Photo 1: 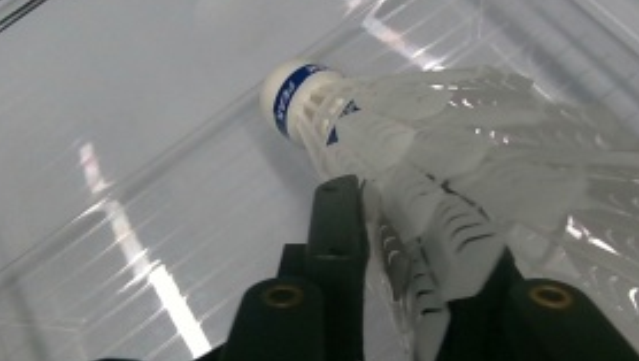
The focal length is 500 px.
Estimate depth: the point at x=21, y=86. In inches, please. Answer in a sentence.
I'd estimate 8.7 inches.
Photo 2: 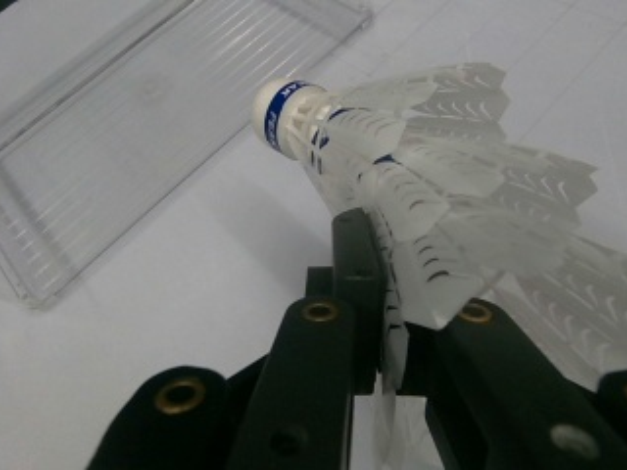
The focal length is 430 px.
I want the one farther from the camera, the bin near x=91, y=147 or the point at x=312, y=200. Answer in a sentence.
The bin near x=91, y=147 is further away.
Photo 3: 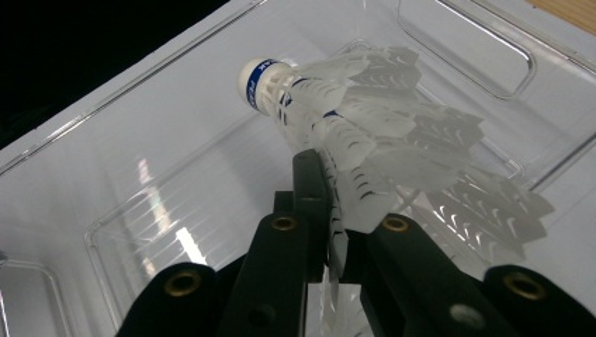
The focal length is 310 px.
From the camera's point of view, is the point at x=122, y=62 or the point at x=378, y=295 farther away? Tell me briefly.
the point at x=122, y=62
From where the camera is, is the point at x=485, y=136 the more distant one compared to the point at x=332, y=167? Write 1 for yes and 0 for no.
1
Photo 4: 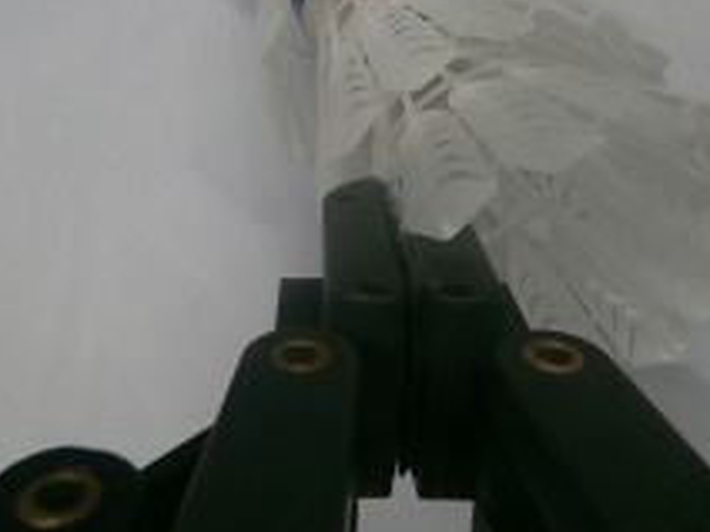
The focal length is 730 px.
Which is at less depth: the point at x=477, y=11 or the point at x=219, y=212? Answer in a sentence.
The point at x=477, y=11 sits closer.
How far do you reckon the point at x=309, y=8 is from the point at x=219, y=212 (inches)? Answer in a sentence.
It comes to 2.0 inches.
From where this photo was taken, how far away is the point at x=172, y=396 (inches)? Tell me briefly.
Looks like 5.9 inches.
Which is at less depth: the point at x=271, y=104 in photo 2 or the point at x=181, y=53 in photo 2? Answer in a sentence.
The point at x=271, y=104 in photo 2 is in front.
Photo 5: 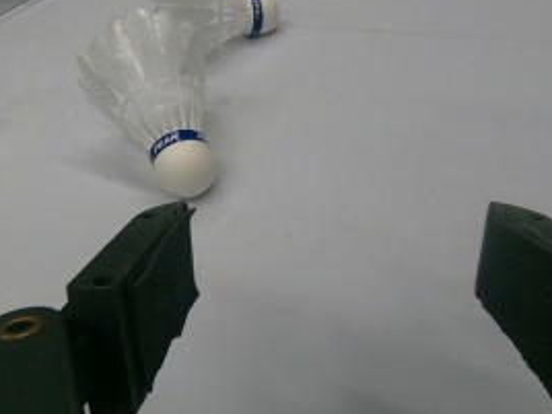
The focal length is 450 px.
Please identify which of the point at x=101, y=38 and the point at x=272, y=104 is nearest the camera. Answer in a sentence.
That would be the point at x=101, y=38.
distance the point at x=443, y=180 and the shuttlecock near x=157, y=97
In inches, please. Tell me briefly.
Close to 5.0 inches.
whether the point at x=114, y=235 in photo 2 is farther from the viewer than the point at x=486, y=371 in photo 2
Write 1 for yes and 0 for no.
1
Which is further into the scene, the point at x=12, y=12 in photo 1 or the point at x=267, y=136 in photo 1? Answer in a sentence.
That's the point at x=12, y=12 in photo 1.
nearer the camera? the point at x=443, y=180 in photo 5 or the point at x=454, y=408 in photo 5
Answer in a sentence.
The nearer one is the point at x=454, y=408 in photo 5.
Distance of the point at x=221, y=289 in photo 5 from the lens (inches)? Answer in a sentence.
It's about 6.4 inches away.
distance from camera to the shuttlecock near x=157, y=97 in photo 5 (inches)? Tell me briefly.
7.8 inches or so.
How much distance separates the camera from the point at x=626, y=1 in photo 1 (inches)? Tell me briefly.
6.8 inches from the camera.
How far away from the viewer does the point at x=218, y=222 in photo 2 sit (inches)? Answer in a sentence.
Its depth is about 8.5 inches.
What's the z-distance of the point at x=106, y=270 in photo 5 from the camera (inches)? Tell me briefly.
Somewhere near 2.8 inches.
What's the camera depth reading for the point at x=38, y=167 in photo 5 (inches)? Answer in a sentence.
It's 9.3 inches away.
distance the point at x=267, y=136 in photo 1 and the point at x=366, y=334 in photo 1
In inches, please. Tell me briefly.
3.1 inches or so.
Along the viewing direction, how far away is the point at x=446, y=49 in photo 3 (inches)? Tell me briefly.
About 8.8 inches.
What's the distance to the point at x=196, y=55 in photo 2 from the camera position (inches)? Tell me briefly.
Estimated at 10.9 inches.
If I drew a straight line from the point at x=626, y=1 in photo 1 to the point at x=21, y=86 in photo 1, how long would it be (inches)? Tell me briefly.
About 9.4 inches.
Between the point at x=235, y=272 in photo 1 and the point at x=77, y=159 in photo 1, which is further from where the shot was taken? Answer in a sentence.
The point at x=77, y=159 in photo 1, it's more distant.
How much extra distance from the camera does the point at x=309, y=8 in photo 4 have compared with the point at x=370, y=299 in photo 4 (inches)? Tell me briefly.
2.1 inches behind.
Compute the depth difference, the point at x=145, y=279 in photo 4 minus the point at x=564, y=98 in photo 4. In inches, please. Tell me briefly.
Approximately 2.0 inches.
